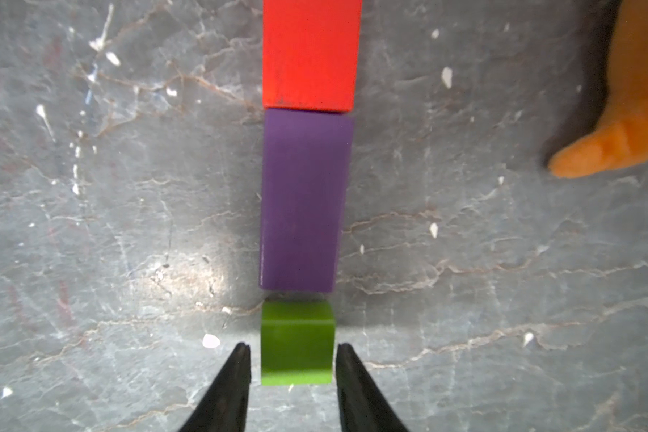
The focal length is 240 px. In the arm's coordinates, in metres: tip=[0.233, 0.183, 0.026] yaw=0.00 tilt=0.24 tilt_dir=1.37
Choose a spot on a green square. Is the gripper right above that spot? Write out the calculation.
Green square: at (295, 336)
Spot straight below the gripper: (300, 351)
Gap right in the image ≈ -0.001 m
Gap up in the image ≈ 0.006 m
Image right, in the arm's axes = (cos(yaw), sin(yaw)) = (cos(0.00), sin(0.00)) = (1.000, 0.000)
Image up, in the arm's axes = (-sin(yaw), cos(yaw)) = (0.000, 1.000)
Move = gap right * image right + gap up * image up = -0.001 * (1.000, 0.000) + 0.006 * (0.000, 1.000) = (-0.001, 0.006) m
Target = tip + move = (0.233, 0.183) + (-0.001, 0.006) = (0.232, 0.189) m
Distance to move = sqrt((-0.001)^2 + 0.006^2) = 0.006 m
Lined up (within 0.02 m)? 0.006 < 0.02, so yes
